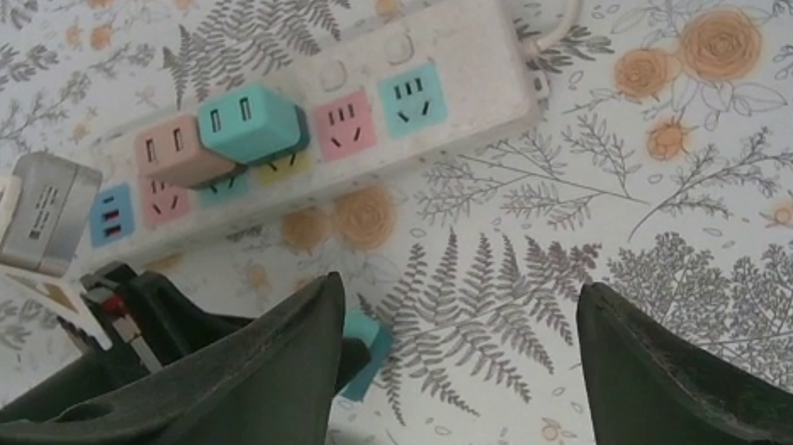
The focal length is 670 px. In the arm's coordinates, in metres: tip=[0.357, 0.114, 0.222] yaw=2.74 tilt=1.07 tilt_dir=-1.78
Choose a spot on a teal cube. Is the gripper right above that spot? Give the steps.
Teal cube: at (252, 124)
Going straight down, the gripper lands at: (596, 314)
Gap right in the picture ≈ -0.157 m
Gap up in the picture ≈ 0.092 m
Picture right, in the arm's axes = (cos(yaw), sin(yaw)) = (cos(2.74), sin(2.74)) = (-0.920, 0.391)
Picture up, in the arm's axes = (-sin(yaw), cos(yaw)) = (-0.391, -0.920)
Move = gap right × picture right + gap up × picture up = -0.157 × (-0.920, 0.391) + 0.092 × (-0.391, -0.920) = (0.108, -0.146) m
Target = tip + move = (0.357, 0.114) + (0.108, -0.146) = (0.465, -0.032) m
Length of the move = √(0.108² + (-0.146)²) = 0.182 m
Lined up (within 0.02 m)? 0.182 ≥ 0.02, so no
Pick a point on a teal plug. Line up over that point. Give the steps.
Teal plug: at (362, 328)
Going straight down, the gripper lands at: (596, 314)
Gap right in the picture ≈ -0.119 m
Gap up in the picture ≈ -0.008 m
Picture right, in the arm's axes = (cos(yaw), sin(yaw)) = (cos(2.74), sin(2.74)) = (-0.920, 0.391)
Picture up, in the arm's axes = (-sin(yaw), cos(yaw)) = (-0.391, -0.920)
Move = gap right × picture right + gap up × picture up = -0.119 × (-0.920, 0.391) + (-0.008) × (-0.391, -0.920) = (0.113, -0.039) m
Target = tip + move = (0.357, 0.114) + (0.113, -0.039) = (0.470, 0.075) m
Length of the move = √(0.113² + (-0.039)²) = 0.120 m
Lined up before the move (within 0.02 m)? 0.120 ≥ 0.02, so no
